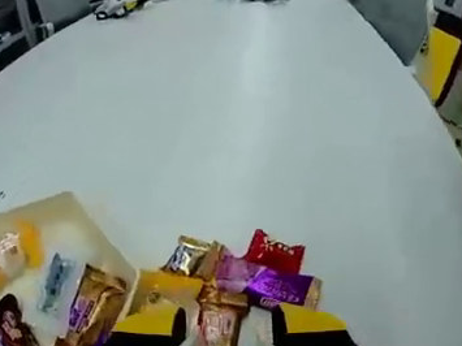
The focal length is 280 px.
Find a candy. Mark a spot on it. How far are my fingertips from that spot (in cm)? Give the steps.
Where the fingertips would meet: at (221, 292), depth ~ 12.4 cm
Candy: at (283, 258), depth ~ 20.1 cm
Forward = object depth - fingertip depth = 20.1 - 12.4 = 7.7 cm
Right of the fingertips ~ 4.5 cm
Down from the fingertips ~ 0.4 cm
Distance = sqrt(forward**2 + right**2 + down**2) = sqrt(7.7**2 + 4.5**2 + 0.4**2) = 8.9 cm
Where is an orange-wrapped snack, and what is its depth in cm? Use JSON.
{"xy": [17, 251], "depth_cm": 19.1}
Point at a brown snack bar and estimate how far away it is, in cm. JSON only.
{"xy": [100, 294], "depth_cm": 17.4}
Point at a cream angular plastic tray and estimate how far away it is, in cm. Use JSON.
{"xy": [69, 229], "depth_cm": 22.2}
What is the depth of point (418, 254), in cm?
20.0
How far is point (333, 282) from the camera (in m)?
0.19
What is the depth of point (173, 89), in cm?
39.4
